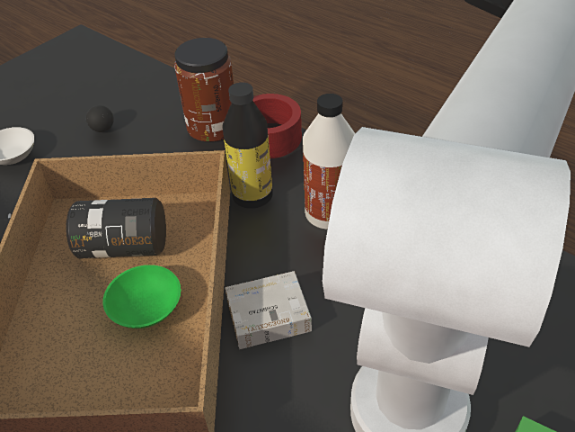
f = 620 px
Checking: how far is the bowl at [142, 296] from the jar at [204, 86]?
About 12.7 in
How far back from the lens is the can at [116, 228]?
About 30.2 in
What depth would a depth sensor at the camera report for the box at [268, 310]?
About 28.3 in
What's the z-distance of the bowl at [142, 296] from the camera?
About 30.2 in
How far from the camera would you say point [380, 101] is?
About 84.2 in
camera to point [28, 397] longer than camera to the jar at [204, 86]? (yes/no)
No
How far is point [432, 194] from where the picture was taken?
About 10.8 in
